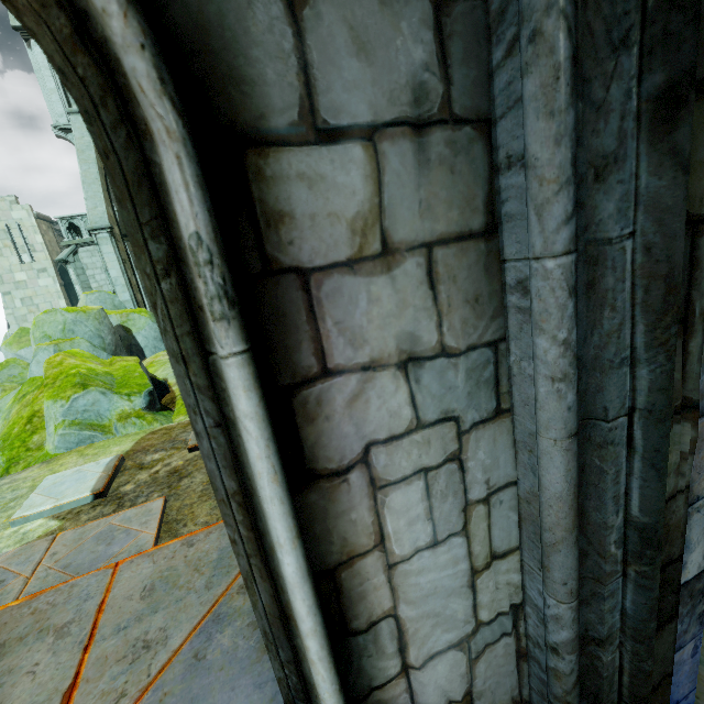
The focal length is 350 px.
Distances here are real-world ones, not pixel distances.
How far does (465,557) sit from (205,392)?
0.81 meters

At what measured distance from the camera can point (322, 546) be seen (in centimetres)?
78

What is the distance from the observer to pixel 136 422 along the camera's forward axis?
23.3 feet

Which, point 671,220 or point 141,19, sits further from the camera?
point 671,220

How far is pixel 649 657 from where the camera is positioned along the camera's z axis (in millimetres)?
1076

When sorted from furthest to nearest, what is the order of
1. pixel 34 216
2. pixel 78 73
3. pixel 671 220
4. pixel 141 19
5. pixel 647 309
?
1. pixel 34 216
2. pixel 647 309
3. pixel 671 220
4. pixel 78 73
5. pixel 141 19

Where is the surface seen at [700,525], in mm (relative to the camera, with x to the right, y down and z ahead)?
(1217, 606, 1230)

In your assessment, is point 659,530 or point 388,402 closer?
point 388,402

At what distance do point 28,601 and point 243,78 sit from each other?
4.21m

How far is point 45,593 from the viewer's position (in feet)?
9.62

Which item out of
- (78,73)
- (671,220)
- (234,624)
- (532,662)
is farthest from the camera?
(234,624)

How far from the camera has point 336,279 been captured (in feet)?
2.21

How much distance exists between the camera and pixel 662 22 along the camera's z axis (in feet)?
2.15

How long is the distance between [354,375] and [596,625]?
1.16 metres

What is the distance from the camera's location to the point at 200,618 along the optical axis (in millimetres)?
2457

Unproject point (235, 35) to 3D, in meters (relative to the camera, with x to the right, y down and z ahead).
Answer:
(-0.18, -0.49, 0.54)

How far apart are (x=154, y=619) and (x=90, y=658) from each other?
39 centimetres

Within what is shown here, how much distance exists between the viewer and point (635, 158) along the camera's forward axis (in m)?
0.74

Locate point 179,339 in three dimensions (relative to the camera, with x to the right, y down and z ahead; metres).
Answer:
(-0.33, -0.02, 0.67)

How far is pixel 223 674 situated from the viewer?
2.09 m

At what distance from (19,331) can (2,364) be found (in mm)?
17643

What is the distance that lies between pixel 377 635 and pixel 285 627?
9.7 inches

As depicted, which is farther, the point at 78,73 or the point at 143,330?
the point at 143,330
